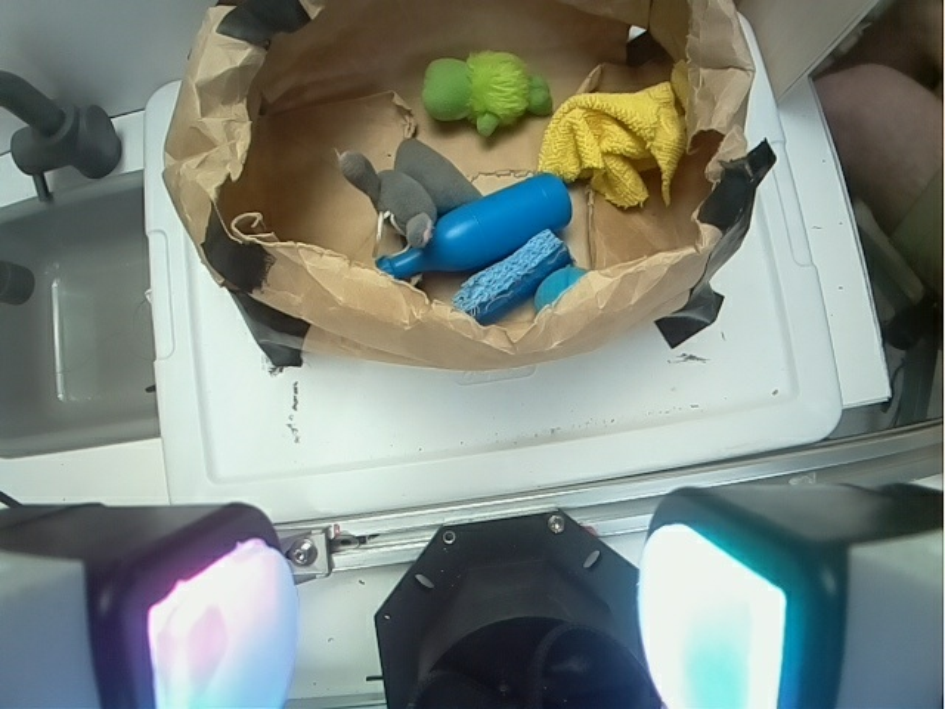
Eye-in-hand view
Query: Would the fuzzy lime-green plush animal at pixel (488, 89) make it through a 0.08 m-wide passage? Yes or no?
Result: Yes.
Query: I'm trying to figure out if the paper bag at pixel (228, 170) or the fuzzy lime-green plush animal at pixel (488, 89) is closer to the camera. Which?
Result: The paper bag.
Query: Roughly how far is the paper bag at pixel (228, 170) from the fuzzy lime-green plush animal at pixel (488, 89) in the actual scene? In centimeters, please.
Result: ~15.5 cm.
